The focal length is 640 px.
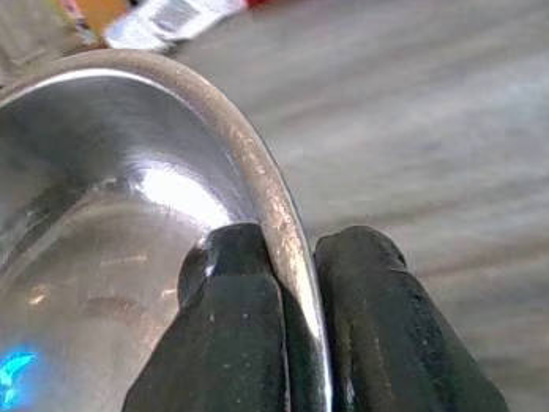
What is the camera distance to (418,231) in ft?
0.726

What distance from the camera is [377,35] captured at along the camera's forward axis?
1.225ft

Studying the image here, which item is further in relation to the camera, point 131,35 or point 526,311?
point 131,35

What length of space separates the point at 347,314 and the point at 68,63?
0.095 meters

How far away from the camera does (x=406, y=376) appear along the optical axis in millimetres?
64

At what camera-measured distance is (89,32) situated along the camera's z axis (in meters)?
0.542

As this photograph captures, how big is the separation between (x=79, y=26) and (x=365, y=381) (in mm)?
536

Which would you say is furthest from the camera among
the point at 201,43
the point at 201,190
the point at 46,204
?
the point at 201,43

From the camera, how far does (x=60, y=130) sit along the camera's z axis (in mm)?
155

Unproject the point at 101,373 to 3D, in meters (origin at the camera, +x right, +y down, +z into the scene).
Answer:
(-0.040, 0.039, 0.148)

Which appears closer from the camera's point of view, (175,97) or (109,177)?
(175,97)

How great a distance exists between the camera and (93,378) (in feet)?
0.489

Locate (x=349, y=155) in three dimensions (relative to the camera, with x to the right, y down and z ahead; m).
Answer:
(0.033, -0.022, 0.279)

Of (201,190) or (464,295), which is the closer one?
(201,190)

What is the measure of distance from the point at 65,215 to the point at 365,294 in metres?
0.120

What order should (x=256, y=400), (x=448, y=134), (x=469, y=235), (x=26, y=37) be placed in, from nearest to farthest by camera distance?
1. (x=256, y=400)
2. (x=469, y=235)
3. (x=448, y=134)
4. (x=26, y=37)

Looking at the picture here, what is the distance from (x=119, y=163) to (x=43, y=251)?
38mm

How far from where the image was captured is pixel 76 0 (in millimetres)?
528

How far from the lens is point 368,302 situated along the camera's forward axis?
74mm

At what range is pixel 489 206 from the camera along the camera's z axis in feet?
0.715

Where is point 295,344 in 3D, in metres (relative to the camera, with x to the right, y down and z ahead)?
(0.003, 0.016, 0.075)

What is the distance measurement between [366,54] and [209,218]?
24.1 cm
